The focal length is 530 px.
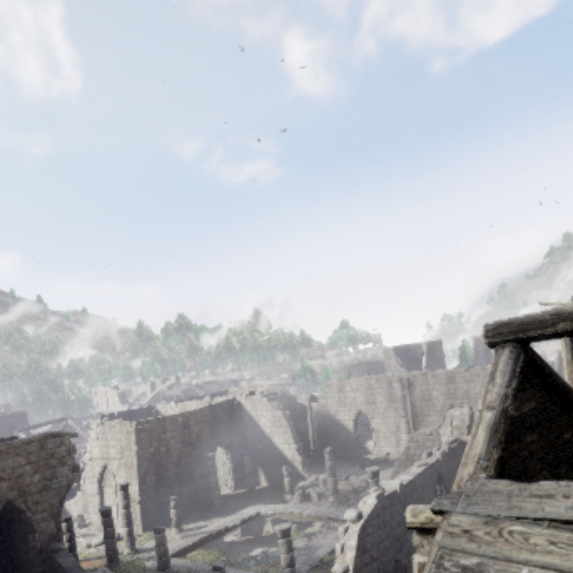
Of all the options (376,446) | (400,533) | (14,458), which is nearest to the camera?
(400,533)

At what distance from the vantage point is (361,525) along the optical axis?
656 inches

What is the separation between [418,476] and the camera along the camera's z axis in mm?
20435

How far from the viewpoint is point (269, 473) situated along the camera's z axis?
39.5 meters

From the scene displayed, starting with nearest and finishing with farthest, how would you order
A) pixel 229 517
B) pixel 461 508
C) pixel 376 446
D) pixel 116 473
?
pixel 461 508
pixel 229 517
pixel 116 473
pixel 376 446

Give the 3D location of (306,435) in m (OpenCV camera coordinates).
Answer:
(1.89, 14.04, 48.13)

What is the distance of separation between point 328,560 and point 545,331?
65.6ft

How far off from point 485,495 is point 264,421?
1399 inches

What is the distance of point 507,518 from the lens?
5.22m

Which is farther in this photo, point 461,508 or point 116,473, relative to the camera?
point 116,473

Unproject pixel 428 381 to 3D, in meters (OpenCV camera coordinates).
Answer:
(11.47, 7.97, 42.32)

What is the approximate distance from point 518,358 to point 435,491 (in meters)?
17.1

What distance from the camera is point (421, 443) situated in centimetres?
3250

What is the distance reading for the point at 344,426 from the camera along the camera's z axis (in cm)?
4671

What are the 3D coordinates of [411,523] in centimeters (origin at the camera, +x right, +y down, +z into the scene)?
(224, 428, 913)

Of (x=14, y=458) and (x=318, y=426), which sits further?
(x=318, y=426)

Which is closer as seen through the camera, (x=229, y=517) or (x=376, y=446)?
(x=229, y=517)

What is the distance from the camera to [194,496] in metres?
36.3

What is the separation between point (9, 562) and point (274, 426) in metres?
20.0

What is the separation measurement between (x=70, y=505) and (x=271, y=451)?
1493cm

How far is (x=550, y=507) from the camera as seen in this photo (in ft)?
16.5

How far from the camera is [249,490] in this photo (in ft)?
121

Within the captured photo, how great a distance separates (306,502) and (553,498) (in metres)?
31.2
